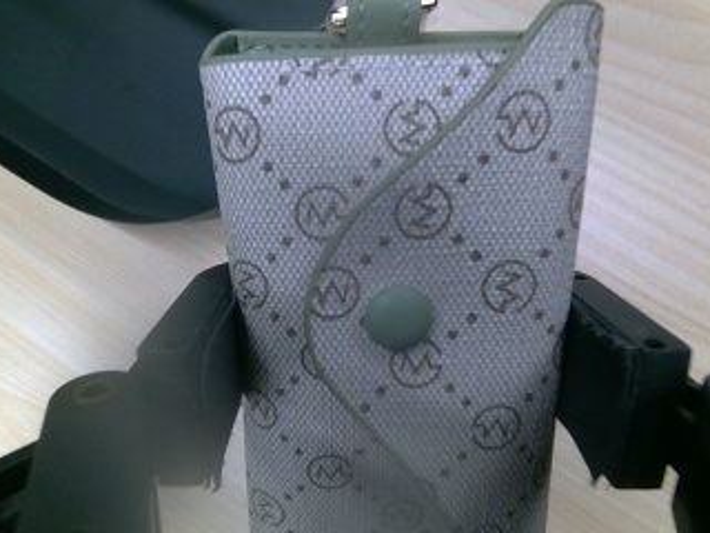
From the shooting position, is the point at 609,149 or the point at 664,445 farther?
the point at 609,149

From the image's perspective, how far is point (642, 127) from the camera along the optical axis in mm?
183

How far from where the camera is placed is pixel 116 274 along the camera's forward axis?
0.708ft

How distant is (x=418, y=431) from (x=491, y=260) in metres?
0.03

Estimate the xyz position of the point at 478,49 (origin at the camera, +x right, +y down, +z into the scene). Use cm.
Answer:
(1.7, -2.9, 6.5)

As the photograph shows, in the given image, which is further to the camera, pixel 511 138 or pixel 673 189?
pixel 673 189

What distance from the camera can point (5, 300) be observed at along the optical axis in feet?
0.74

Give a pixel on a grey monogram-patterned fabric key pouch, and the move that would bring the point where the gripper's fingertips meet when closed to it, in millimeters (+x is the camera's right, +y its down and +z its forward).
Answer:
(409, 267), offset (2, -6, -39)

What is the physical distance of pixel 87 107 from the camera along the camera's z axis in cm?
20.9

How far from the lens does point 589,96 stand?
0.07m

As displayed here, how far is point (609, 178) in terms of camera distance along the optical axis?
186 mm

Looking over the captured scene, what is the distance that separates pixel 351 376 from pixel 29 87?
0.22 meters

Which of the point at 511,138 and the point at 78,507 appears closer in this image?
the point at 78,507

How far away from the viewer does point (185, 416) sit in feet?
0.22

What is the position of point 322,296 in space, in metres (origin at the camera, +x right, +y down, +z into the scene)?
(-0.005, 0.005, 0.075)

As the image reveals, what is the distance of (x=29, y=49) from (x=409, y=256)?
0.23 meters

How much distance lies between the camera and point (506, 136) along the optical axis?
6.7 cm
